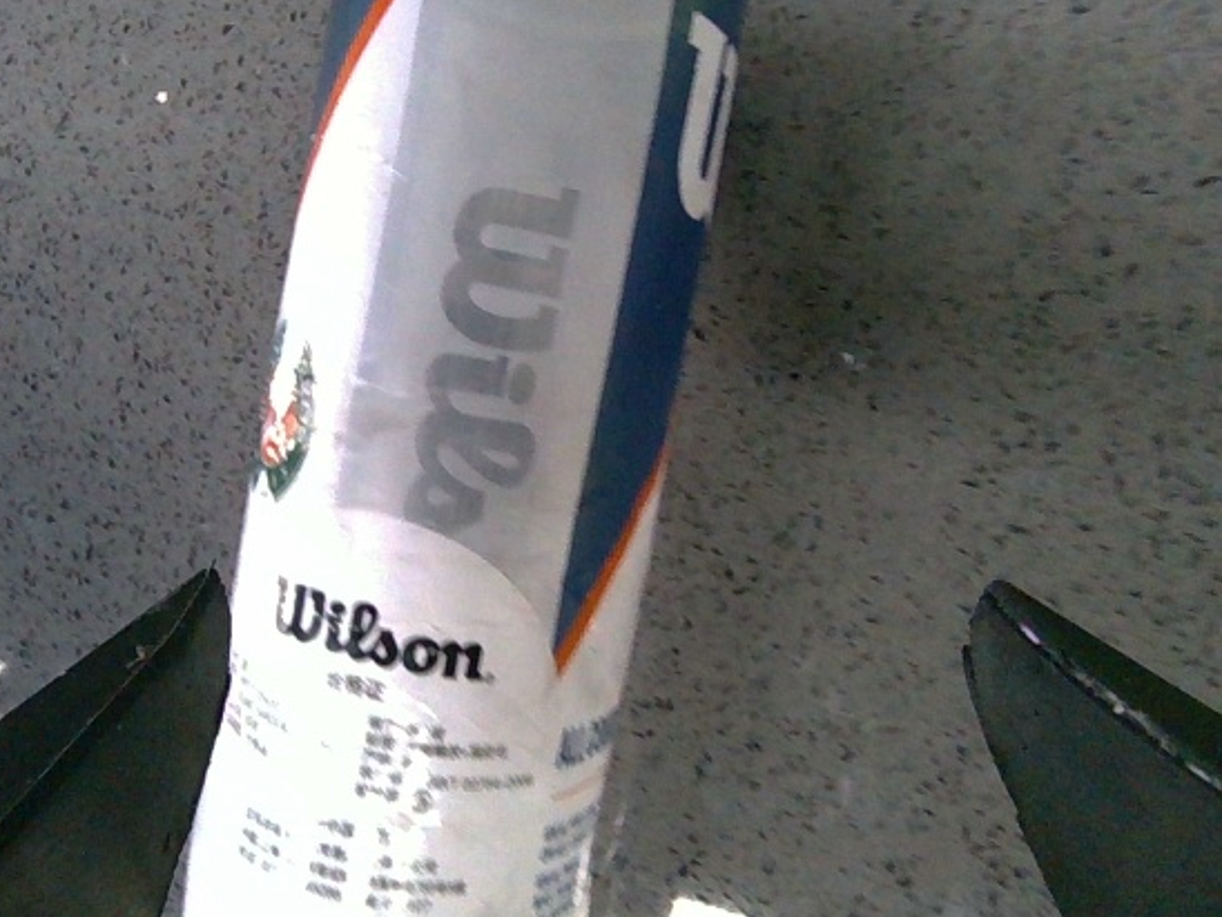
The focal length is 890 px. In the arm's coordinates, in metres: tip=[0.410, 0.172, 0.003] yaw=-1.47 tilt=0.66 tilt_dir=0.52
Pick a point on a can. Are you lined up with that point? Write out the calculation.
Can: at (531, 76)
Spot straight below the gripper: (639, 561)
Gap right in the image: about -0.011 m
Gap up in the image: about 0.069 m
Image right, in the arm's axes = (cos(yaw), sin(yaw)) = (cos(-1.47), sin(-1.47)) = (0.101, -0.995)
Image up, in the arm's axes = (-sin(yaw), cos(yaw)) = (0.995, 0.101)
Move = gap right * image right + gap up * image up = -0.011 * (0.101, -0.995) + 0.069 * (0.995, 0.101) = (0.068, 0.018) m
Goal = tip + move = (0.410, 0.172) + (0.068, 0.018) = (0.478, 0.190) m
Distance to move = sqrt(0.068^2 + 0.018^2) = 0.070 m
Lined up (within 0.02 m)? 0.070 >= 0.02, so no
